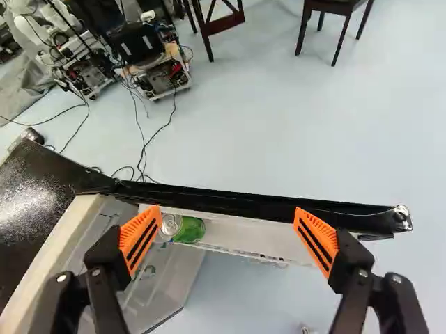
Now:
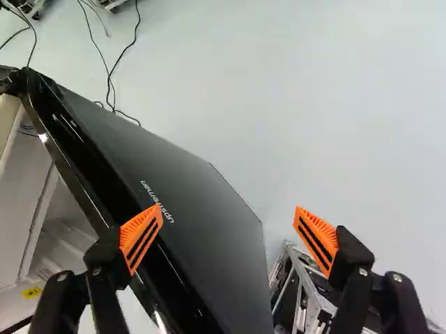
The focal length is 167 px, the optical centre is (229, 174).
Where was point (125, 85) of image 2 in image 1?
[156, 155]
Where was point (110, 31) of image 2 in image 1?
[150, 115]
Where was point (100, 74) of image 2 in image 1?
[136, 145]
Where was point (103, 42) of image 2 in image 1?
[144, 122]
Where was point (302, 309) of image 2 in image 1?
out of view
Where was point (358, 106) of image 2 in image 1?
[358, 183]
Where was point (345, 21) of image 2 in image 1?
[337, 116]
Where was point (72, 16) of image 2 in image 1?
[122, 101]
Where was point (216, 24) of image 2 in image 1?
[234, 115]
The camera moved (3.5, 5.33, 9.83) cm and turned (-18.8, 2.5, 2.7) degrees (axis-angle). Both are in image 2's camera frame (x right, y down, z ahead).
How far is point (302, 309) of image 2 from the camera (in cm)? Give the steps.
Same point in image 1: out of view, so can't triangulate
Depth by eye ≈ 42.1 cm
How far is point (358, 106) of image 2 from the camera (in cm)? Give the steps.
Same point in image 1: (358, 183)
Lens distortion: small
With the camera's turn undone = (358, 183) rotated by (18.8, -2.5, -2.7) degrees = (351, 122)
Parallax in y = 122 − 106 = 16 px
Pixels from centre = 122 − 174 = -52 px
Depth = (focal length × move down − pixels from centre × move ahead) / parallax = (167 × 5.33 − (-52) × 9.83) / 16 = (890.11 − (-511.16)) / 16 = 1401.27 / 16 = 87.6 cm
